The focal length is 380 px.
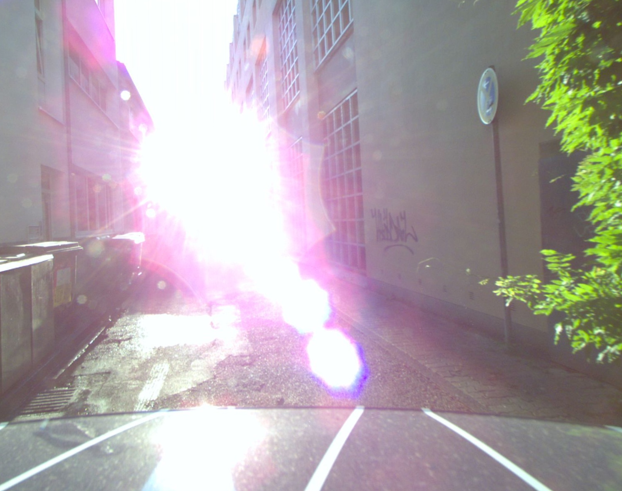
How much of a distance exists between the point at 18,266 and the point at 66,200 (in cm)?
321

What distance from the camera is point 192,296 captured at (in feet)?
29.7

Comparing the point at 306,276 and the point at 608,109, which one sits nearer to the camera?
the point at 608,109

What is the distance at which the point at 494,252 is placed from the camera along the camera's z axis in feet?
16.2

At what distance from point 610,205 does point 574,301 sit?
573 millimetres

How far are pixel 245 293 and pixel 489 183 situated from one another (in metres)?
5.81

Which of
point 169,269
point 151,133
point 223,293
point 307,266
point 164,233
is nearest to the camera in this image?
point 223,293

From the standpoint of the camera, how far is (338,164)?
10.5 meters

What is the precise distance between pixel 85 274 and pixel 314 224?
258 inches

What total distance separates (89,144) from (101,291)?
3791mm

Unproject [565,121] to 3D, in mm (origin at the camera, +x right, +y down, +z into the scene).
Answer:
(1309, -677, 2323)

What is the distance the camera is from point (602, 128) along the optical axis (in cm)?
203

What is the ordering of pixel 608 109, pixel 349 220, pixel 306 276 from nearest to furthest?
1. pixel 608 109
2. pixel 349 220
3. pixel 306 276

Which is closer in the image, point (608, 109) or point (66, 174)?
point (608, 109)

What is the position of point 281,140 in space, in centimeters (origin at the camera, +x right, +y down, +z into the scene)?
(-138, -440, 1568)

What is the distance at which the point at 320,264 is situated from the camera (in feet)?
38.8

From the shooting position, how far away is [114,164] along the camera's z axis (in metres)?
11.0

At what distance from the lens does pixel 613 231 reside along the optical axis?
83.9 inches

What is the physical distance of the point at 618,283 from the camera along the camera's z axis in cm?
222

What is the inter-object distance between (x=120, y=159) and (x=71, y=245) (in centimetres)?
581

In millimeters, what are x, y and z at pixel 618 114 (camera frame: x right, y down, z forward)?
(1402, -633, 2108)

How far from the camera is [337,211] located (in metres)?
11.8

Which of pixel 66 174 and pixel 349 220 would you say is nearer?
pixel 66 174
